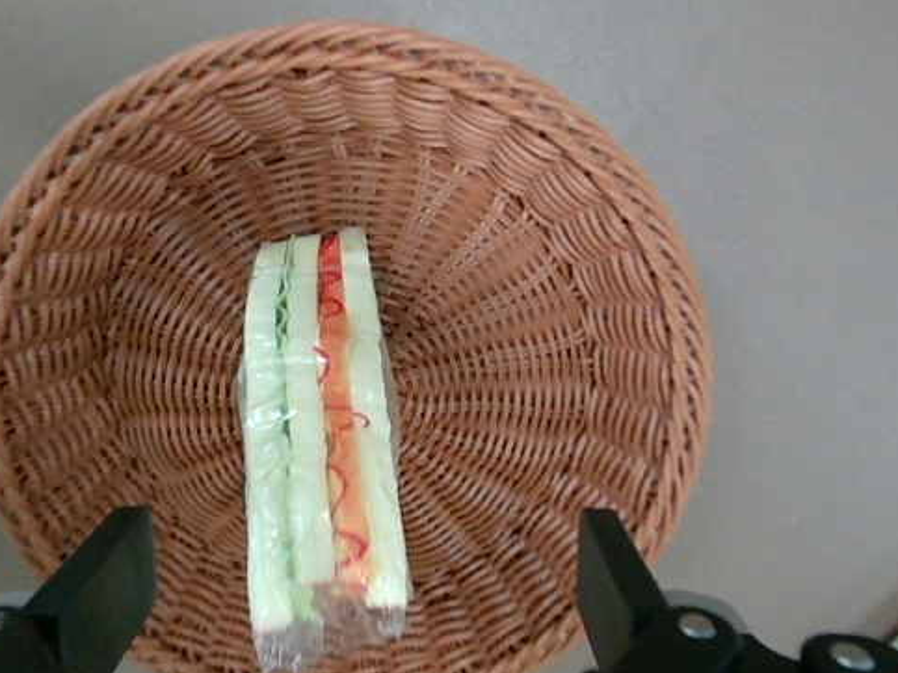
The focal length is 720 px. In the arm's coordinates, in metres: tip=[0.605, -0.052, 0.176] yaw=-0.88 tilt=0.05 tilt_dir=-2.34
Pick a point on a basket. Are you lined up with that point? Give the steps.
Basket: pixel (569, 316)
Going straight down, the gripper lands at: (388, 371)
Offset right in the picture ≈ 0.078 m
Offset up in the picture ≈ 0.005 m
Picture right, in the arm's axes = (cos(yaw), sin(yaw)) = (cos(-0.88), sin(-0.88)) = (0.637, -0.771)
Picture up, in the arm's axes = (-sin(yaw), cos(yaw)) = (0.771, 0.637)
Move = offset right × picture right + offset up × picture up = 0.078 × (0.637, -0.771) + 0.005 × (0.771, 0.637) = (0.054, -0.057) m
Target = tip + move = (0.605, -0.052) + (0.054, -0.057) = (0.659, -0.109) m
Length of the move = √(0.054² + (-0.057)²) = 0.079 m
Lined up (within 0.02 m)? 0.079 ≥ 0.02, so no
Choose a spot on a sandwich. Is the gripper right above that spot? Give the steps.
Sandwich: pixel (320, 447)
Going straight down, the gripper lands at: (388, 371)
Offset right in the picture ≈ -0.023 m
Offset up in the picture ≈ -0.016 m
Picture right, in the arm's axes = (cos(yaw), sin(yaw)) = (cos(-0.88), sin(-0.88)) = (0.637, -0.771)
Picture up, in the arm's axes = (-sin(yaw), cos(yaw)) = (0.771, 0.637)
Move = offset right × picture right + offset up × picture up = -0.023 × (0.637, -0.771) + (-0.016) × (0.771, 0.637) = (-0.027, 0.008) m
Target = tip + move = (0.605, -0.052) + (-0.027, 0.008) = (0.578, -0.044) m
Length of the move = √((-0.027)² + 0.008²) = 0.028 m
Lined up (within 0.02 m)? 0.028 ≥ 0.02, so no
